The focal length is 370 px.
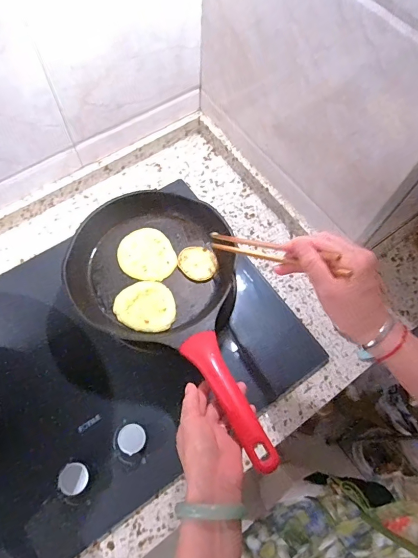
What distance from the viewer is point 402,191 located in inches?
18.90

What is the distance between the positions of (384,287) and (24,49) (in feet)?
2.206

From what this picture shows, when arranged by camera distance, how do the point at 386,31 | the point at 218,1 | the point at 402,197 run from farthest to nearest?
the point at 218,1
the point at 402,197
the point at 386,31

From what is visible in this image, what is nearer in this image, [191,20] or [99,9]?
[99,9]

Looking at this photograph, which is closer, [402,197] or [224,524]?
[224,524]

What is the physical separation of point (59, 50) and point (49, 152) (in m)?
0.174

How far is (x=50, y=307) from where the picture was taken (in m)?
0.638

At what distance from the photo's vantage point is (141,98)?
67.7cm

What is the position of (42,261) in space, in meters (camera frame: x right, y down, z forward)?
(-0.302, -0.031, 0.675)

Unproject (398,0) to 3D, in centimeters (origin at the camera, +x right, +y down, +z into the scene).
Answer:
(18.2, -26.7, 35.8)

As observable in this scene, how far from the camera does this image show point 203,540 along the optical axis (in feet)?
1.061

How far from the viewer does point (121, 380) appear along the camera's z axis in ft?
1.919

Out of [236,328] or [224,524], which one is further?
[236,328]

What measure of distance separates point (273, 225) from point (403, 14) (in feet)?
1.304

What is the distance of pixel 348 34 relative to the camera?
1.386ft

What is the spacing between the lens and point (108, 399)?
0.577m

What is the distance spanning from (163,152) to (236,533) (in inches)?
27.16

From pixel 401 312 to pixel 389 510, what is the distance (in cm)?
40.3

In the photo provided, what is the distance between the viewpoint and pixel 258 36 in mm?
535

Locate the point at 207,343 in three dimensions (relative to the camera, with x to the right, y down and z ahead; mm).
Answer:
(-2, 87, 498)

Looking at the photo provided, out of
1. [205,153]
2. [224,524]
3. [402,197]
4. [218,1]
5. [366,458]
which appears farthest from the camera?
[366,458]

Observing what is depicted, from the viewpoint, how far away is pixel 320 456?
1.231m

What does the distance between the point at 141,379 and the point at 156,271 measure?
0.559 ft
